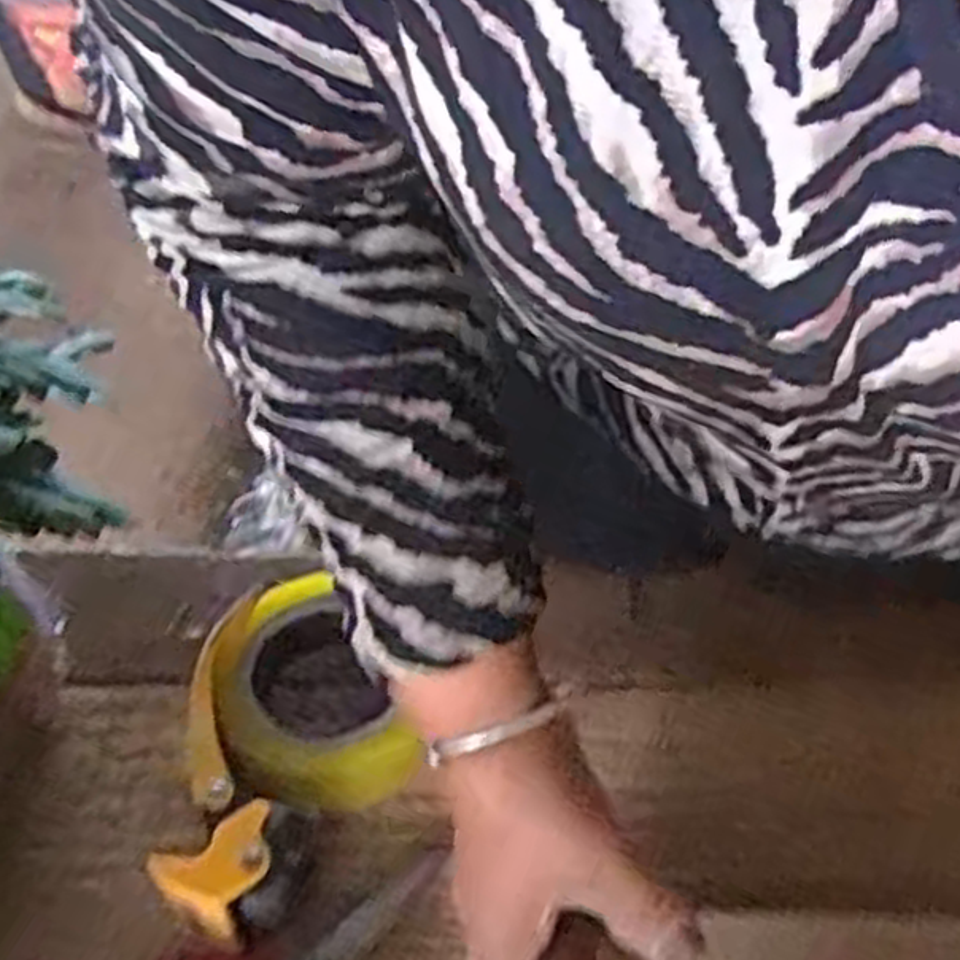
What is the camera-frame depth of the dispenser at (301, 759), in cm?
53.7
